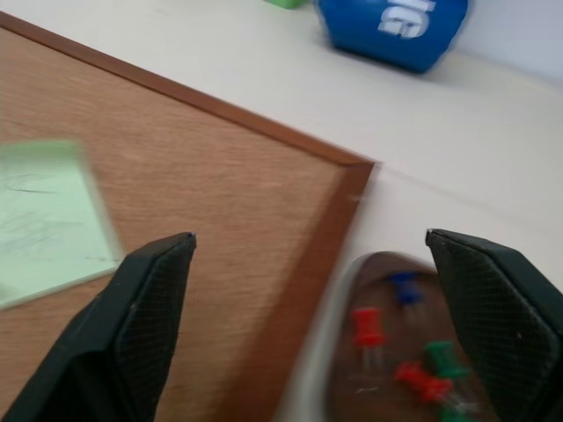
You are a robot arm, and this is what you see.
[request] Find out if pixel column 496, row 255 is farther than 3.4 cm from the camera
[reply] Yes.
[request] how far is pixel column 77, row 203 from pixel column 216, row 112 in real life
[cm] Number only.
[reply] 10.2
[request] Estimate depth: pixel column 77, row 203. [cm] Number only.
[reply] 14.2
[request] How far back from the lens is pixel column 414, row 409? [cm] Number only.
[reply] 11.2
[request] Is pixel column 216, row 112 out past 9.6 cm from the camera?
[reply] Yes.
[request] Camera distance of pixel column 306, row 381? [cm] Number only.
[reply] 11.2
[request] How far into the scene is pixel column 216, row 374, counting from the camera? [cm] Number only.
[reply] 10.4
